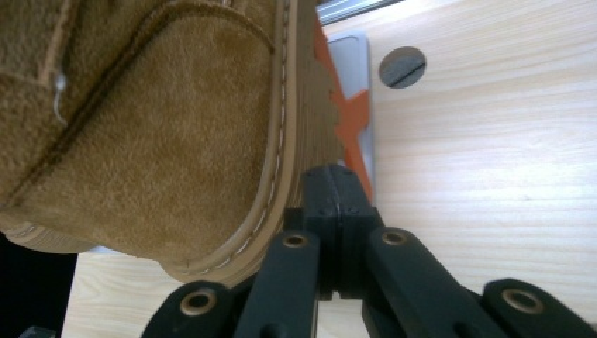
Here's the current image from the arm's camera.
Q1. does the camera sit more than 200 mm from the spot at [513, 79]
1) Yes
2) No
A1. 1

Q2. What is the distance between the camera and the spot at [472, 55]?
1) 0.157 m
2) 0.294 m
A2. 2

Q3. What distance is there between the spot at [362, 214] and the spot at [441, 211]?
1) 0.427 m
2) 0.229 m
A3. 2

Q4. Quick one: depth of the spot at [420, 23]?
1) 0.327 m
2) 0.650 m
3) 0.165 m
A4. 1

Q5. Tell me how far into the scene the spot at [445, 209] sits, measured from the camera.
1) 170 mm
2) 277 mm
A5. 2

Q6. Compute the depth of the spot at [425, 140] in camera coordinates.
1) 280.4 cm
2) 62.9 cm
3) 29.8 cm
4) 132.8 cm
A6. 3

